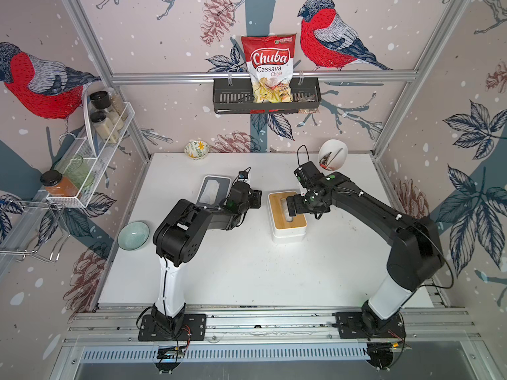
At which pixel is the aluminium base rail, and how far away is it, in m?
(89, 326), 0.760 m
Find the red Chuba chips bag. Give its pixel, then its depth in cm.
(270, 59), 81.2 cm
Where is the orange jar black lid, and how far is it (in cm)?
(55, 184), 59.9 cm
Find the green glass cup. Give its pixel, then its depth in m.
(73, 168), 0.713 m
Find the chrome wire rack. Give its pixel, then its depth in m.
(38, 228), 0.656 m
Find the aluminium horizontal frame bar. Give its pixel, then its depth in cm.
(354, 76), 96.1 cm
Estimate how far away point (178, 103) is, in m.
1.071
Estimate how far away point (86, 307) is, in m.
0.817
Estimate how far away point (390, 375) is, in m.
0.677
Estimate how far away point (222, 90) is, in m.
0.953
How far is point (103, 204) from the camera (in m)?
0.931
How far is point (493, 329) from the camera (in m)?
0.682
